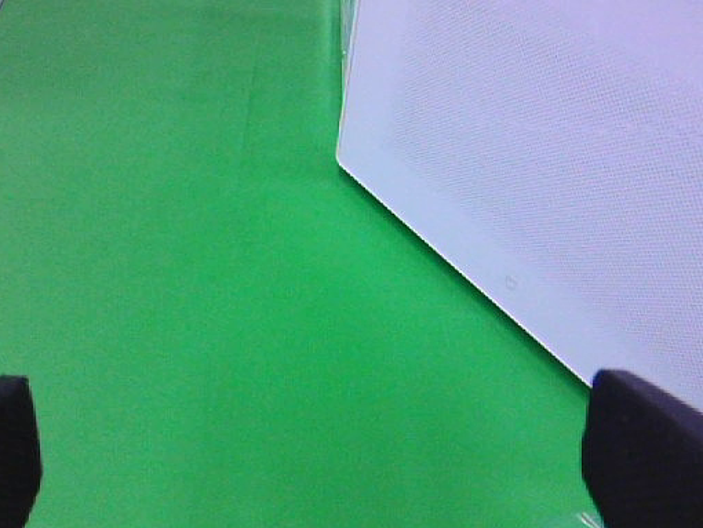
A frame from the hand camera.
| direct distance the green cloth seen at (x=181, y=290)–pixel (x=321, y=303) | 96 mm |
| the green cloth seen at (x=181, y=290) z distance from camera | 458 mm |
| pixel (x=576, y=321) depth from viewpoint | 420 mm |
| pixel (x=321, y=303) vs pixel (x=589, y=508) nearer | Pixel (x=589, y=508) |
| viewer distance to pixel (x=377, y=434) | 404 mm |
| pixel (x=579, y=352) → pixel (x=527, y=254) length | 67 mm |
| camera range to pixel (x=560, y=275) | 414 mm |
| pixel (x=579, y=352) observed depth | 429 mm |
